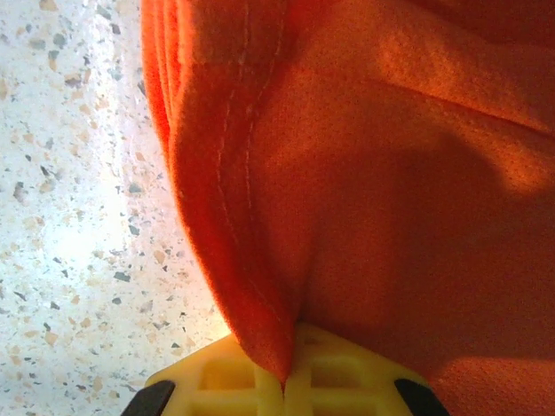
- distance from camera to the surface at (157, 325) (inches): 3.7
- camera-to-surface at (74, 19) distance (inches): 2.9
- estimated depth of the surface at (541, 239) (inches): 3.2
